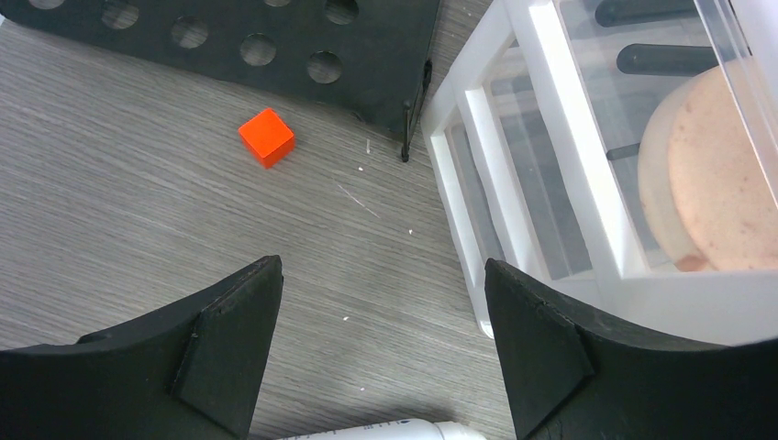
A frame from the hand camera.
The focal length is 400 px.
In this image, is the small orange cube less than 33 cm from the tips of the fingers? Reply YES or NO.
YES
